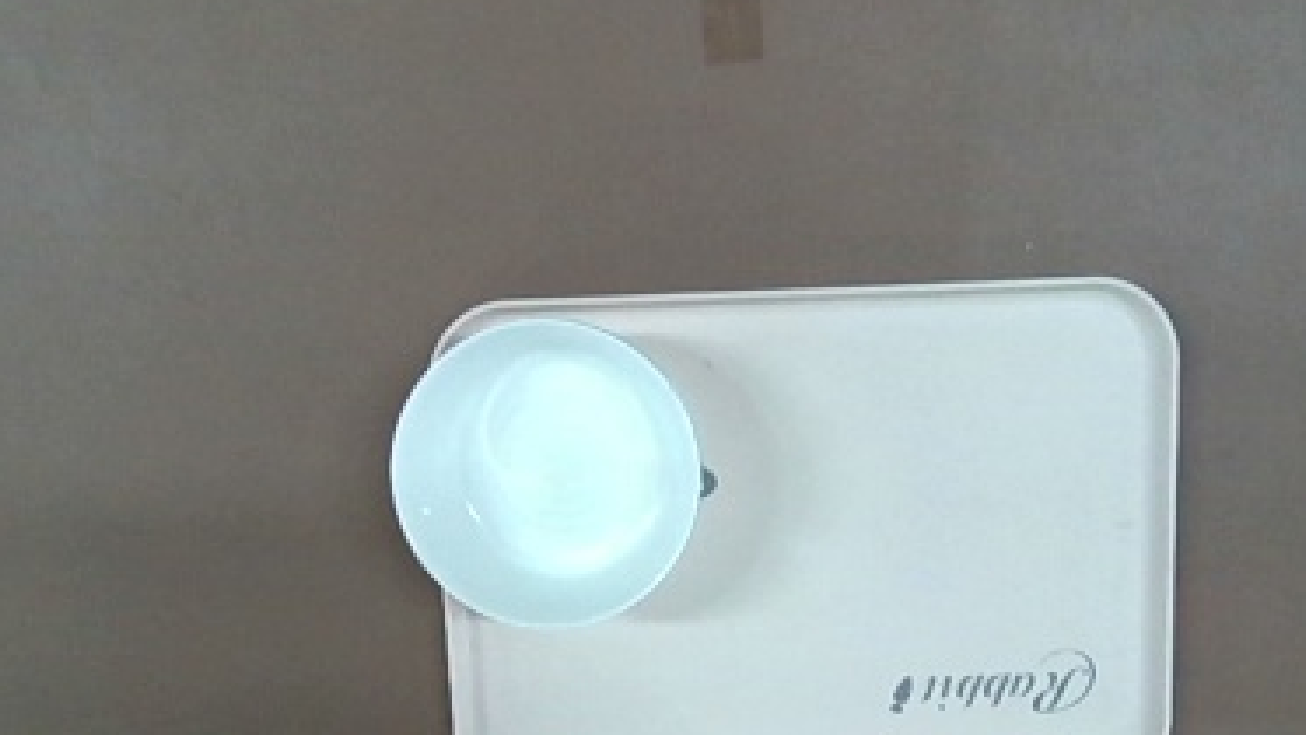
Q1. At a 0.19 metres opening, is the bowl at x=547, y=474 too wide for the gripper fingers? Reply YES or NO.
A1. NO

Q2. To end up at the bowl at x=547, y=474, should the tray at x=936, y=554 be nudged left or right?
A2. left

